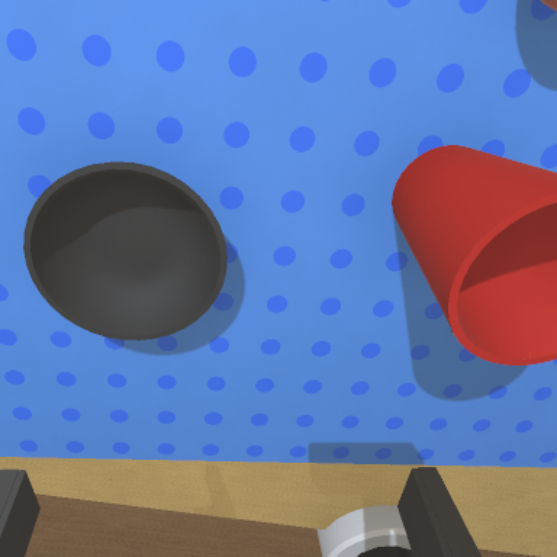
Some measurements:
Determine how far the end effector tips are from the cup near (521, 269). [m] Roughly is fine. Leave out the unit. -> 0.16
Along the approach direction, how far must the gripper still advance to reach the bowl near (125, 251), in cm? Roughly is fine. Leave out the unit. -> 13
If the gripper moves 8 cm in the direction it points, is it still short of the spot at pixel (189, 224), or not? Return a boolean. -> true
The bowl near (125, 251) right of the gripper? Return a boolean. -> false
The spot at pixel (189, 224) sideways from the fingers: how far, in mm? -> left 15
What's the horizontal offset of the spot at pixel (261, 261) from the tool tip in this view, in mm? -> right 22
